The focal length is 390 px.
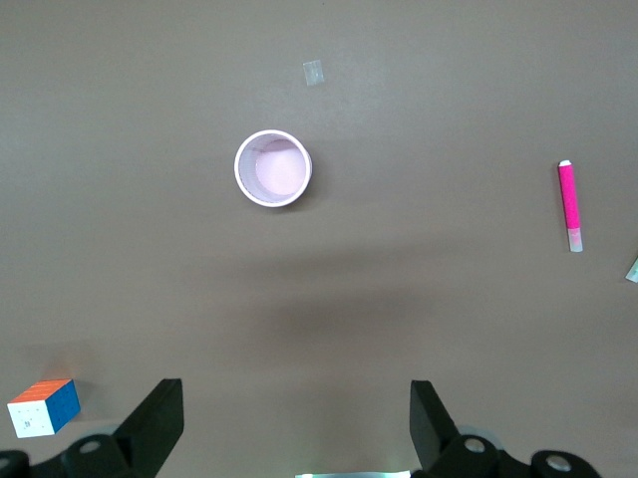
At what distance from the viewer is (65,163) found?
560 mm

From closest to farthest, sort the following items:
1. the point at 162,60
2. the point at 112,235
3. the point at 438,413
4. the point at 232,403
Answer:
1. the point at 438,413
2. the point at 162,60
3. the point at 112,235
4. the point at 232,403

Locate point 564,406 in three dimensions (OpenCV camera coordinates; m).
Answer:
(0.386, 0.260, 0.609)

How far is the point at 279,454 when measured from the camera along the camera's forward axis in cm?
64.7

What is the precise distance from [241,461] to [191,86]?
23.78 inches

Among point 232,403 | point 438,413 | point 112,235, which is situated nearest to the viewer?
point 438,413

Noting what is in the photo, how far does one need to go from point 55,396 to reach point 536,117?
0.822m

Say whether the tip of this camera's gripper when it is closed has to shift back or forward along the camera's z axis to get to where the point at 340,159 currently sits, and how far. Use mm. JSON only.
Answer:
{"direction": "forward", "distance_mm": 380}

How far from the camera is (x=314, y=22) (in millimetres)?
508

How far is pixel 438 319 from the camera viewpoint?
58.7 centimetres

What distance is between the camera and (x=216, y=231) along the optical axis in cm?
57.2

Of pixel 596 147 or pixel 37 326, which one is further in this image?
pixel 37 326

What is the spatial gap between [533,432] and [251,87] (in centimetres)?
68.9

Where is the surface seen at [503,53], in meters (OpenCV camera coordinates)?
(0.240, -0.252, 0.507)

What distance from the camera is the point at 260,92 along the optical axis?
1.736 feet

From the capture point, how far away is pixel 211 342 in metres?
0.609

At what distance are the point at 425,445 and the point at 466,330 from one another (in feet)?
1.645

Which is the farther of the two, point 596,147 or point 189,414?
point 189,414

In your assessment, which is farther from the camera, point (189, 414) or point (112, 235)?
point (189, 414)

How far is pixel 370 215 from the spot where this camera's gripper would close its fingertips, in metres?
0.415

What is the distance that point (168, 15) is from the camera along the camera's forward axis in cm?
51.3

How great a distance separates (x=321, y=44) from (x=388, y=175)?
19.8 centimetres

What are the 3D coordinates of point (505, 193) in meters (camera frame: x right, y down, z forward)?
(0.260, -0.070, 0.545)

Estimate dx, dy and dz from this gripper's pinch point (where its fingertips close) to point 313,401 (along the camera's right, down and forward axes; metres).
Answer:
(-0.004, 0.195, 0.460)

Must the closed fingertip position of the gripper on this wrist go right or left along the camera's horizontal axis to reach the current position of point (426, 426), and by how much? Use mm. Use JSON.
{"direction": "right", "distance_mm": 44}

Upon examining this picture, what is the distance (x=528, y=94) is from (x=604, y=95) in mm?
100

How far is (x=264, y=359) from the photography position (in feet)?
2.007
